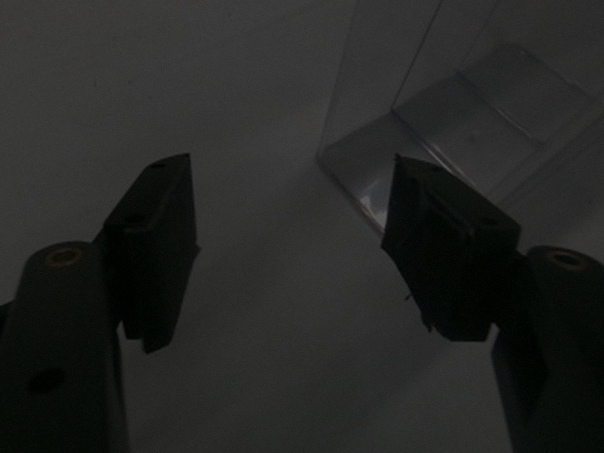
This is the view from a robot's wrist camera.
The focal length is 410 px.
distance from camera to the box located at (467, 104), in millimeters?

183 mm

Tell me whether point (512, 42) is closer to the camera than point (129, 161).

no

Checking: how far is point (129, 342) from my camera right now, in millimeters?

119 mm

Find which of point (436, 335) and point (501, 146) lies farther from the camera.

point (501, 146)

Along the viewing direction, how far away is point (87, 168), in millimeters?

144 mm

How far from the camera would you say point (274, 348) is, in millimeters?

125 mm

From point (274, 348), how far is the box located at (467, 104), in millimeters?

133 mm

